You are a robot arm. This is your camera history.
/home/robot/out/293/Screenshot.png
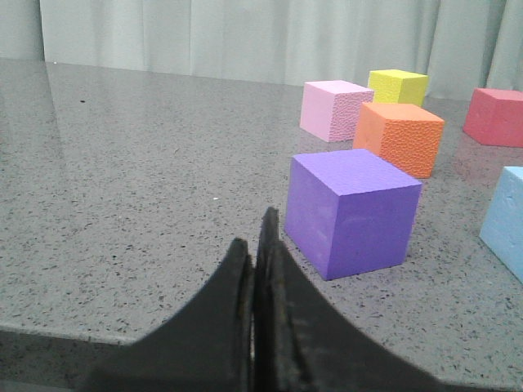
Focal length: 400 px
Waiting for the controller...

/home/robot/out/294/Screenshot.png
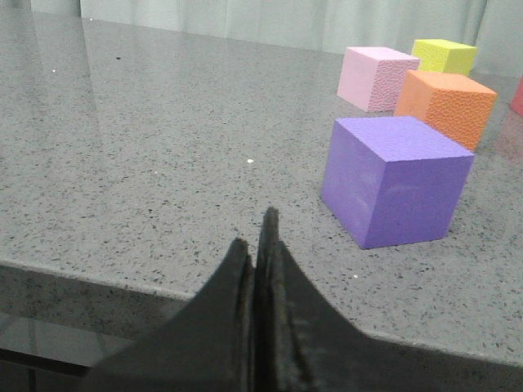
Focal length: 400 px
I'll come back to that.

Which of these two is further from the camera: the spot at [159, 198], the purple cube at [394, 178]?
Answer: the spot at [159, 198]
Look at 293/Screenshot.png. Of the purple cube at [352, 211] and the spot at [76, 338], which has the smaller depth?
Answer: the spot at [76, 338]
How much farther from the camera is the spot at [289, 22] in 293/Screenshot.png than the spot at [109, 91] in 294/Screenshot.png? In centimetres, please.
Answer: 29.0 cm
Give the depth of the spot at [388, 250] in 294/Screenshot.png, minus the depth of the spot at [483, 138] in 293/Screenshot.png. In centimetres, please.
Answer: -27.3 cm
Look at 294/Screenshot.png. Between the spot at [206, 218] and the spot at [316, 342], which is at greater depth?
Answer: the spot at [206, 218]
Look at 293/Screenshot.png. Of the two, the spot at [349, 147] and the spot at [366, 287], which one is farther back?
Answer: the spot at [349, 147]
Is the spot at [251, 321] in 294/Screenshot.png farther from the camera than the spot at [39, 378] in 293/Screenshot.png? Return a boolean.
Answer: false
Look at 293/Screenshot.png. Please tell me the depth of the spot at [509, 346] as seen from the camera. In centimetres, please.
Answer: 20.7 cm
